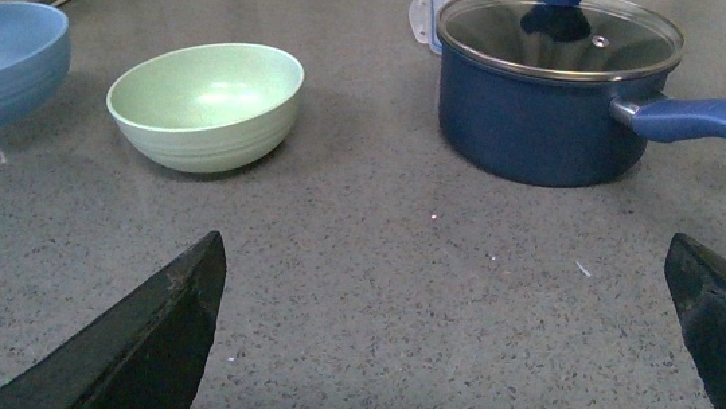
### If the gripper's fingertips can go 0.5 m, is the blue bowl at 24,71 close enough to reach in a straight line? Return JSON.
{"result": true}

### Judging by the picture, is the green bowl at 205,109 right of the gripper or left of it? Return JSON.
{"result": "left"}

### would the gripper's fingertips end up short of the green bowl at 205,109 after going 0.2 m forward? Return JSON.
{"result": true}

